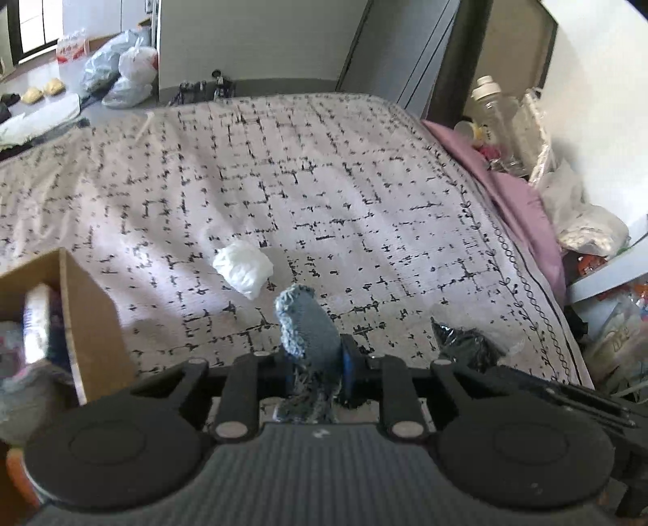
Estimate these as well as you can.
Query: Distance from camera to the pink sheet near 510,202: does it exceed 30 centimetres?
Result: yes
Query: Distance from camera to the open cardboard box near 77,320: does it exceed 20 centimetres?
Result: no
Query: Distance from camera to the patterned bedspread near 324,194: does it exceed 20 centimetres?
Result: yes
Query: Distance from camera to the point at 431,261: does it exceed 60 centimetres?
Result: no
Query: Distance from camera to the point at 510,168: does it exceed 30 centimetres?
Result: yes
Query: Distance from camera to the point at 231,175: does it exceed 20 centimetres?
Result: yes
